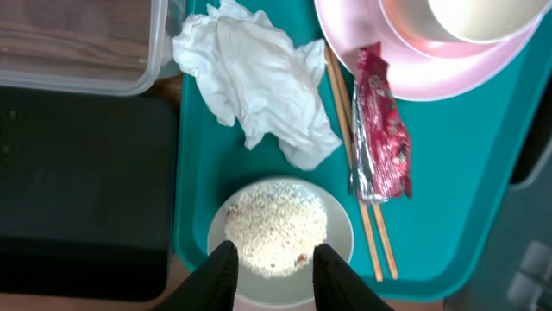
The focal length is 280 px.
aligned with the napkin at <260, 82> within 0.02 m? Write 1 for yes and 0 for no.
0
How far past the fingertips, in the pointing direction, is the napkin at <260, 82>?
4.5 in
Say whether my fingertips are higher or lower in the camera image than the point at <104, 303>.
higher
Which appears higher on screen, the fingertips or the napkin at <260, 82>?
the napkin at <260, 82>
